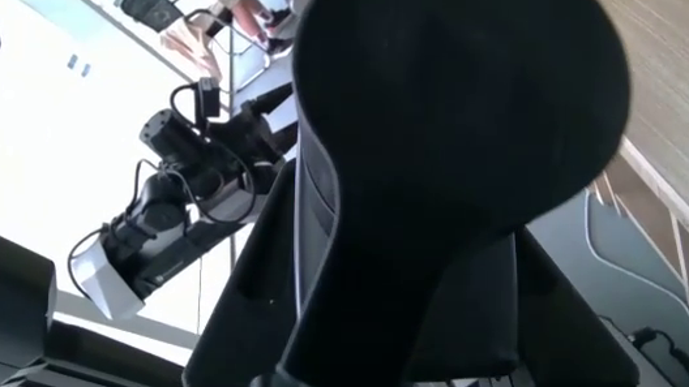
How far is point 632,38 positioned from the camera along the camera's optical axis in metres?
0.607

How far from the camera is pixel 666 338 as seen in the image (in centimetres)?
100.8

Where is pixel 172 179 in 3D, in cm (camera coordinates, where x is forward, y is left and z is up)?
(57.2, 23.2, 2.0)

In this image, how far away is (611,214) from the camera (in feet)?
3.940

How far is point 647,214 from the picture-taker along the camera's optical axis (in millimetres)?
1031

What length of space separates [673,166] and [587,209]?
0.832 m

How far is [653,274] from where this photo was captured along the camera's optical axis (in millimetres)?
1078

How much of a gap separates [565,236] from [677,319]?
1.087 feet

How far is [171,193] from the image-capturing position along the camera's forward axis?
0.577 meters

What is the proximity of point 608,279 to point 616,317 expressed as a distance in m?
0.100

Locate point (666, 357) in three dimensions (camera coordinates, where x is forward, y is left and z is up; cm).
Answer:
(99.2, -74.4, -38.1)

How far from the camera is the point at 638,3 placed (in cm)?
63.0

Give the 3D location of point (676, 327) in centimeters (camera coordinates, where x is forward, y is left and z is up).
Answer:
(100.2, -77.7, -31.5)

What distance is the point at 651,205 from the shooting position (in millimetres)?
1031

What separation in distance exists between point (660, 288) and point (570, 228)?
0.880 ft

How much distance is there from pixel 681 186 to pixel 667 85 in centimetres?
15.1

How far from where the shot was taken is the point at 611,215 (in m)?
1.199
